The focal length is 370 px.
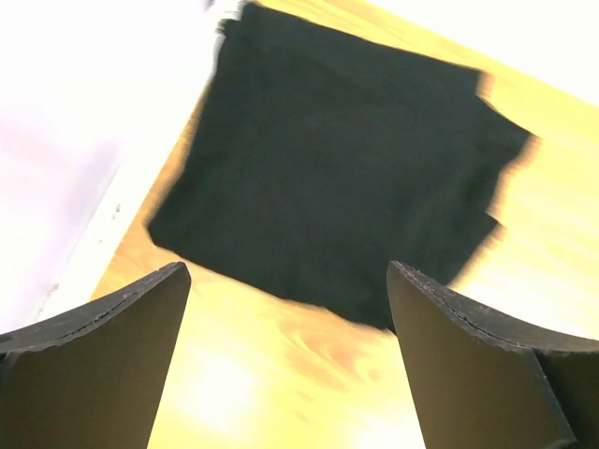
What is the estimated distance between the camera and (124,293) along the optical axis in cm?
10.8

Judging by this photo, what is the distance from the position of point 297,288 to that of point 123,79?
251 millimetres

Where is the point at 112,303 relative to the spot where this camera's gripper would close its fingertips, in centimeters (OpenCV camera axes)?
(-4.6, 0.4, -5.0)

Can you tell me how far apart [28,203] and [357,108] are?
309 mm

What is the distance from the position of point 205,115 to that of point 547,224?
0.330 meters

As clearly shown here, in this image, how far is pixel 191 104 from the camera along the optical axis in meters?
0.350

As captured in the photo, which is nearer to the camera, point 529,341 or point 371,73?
point 529,341

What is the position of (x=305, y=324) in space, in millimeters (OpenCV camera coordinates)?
(3, 84, 326)

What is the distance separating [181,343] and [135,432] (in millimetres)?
236

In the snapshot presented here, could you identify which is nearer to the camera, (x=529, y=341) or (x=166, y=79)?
(x=529, y=341)

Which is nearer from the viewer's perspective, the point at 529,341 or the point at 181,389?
the point at 529,341

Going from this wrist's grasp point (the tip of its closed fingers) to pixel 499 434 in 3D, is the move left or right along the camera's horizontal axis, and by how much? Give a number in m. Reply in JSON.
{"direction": "right", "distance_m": 0.045}

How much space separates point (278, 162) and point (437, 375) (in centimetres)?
26.7

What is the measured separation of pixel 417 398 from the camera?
0.116 m

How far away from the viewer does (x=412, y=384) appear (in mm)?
123

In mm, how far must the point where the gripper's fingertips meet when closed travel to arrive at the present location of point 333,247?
182

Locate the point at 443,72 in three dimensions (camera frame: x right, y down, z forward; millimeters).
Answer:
(133, -148, 342)

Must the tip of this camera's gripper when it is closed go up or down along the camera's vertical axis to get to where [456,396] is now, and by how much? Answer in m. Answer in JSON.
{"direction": "down", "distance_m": 0.024}

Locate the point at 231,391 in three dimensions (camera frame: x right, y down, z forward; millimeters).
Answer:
(-62, 143, 323)

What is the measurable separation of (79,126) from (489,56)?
387 mm

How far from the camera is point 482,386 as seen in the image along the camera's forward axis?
7.5cm

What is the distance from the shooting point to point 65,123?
0.330 m

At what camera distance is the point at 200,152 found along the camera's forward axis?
0.343 metres

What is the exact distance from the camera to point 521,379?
2.42 inches

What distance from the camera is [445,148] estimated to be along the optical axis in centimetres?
33.6
